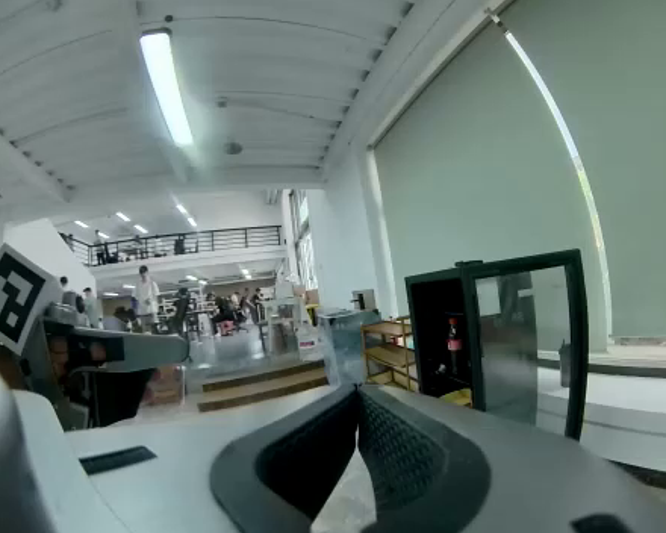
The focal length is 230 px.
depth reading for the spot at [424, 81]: 1.54 m.
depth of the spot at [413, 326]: 0.96 m.
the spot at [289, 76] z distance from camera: 1.79 m.
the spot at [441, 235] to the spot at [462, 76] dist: 1.27 m.
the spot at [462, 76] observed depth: 1.24 m.
